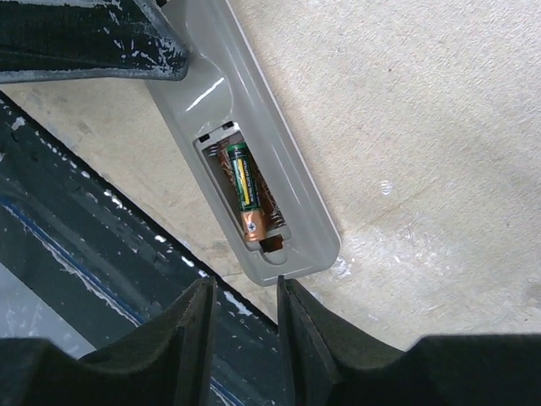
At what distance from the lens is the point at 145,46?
0.421ft

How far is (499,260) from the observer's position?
0.553 feet

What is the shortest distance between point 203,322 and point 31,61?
0.092 metres

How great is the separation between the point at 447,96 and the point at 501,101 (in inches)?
0.72

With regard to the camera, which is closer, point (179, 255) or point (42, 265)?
point (179, 255)

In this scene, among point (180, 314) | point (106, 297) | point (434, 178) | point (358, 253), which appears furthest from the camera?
point (106, 297)

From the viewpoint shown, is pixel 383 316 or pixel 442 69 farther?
pixel 383 316

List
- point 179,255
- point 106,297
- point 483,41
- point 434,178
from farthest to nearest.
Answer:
point 106,297 > point 179,255 > point 434,178 > point 483,41

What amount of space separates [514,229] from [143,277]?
192 mm

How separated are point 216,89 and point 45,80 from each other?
2.72 inches

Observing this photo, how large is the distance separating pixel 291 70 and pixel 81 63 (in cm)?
8.5

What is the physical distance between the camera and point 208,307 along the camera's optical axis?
0.414 feet

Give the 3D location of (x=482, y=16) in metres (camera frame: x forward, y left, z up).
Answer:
(0.143, -0.075, 0.066)

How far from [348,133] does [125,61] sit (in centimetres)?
9.3

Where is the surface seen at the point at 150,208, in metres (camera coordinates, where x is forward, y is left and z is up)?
(0.219, 0.068, -0.003)

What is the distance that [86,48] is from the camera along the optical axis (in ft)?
0.395

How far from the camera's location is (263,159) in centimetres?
16.9

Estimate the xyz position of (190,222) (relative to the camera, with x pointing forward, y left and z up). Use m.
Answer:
(0.213, 0.044, -0.011)

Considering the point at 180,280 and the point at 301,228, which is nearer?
the point at 301,228

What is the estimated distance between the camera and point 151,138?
8.01 inches

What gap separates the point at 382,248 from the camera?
18.3cm

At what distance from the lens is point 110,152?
215 millimetres

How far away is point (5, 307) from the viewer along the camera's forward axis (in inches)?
11.19
